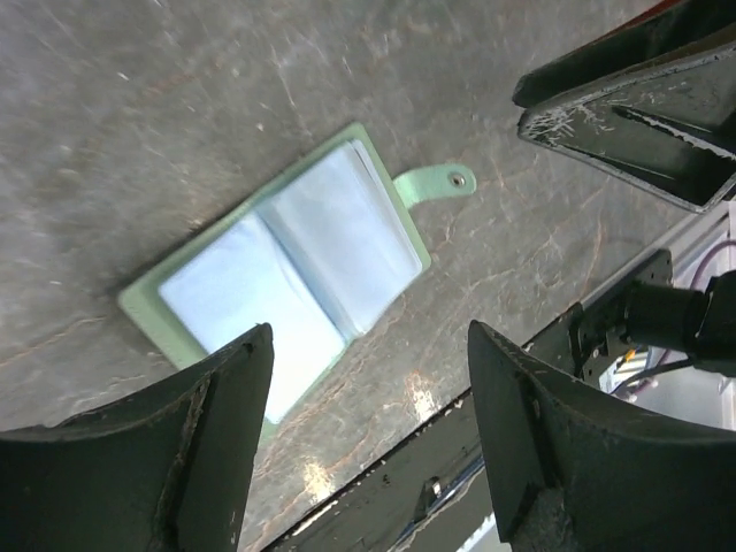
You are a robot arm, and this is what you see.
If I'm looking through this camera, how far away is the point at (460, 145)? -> 31.3 cm
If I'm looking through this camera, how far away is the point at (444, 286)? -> 31.8 cm
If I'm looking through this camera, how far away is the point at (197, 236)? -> 21.6 cm
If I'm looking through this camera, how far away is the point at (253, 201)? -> 23.0 cm
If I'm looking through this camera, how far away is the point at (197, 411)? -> 8.5 cm
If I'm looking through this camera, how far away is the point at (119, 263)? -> 19.8 cm
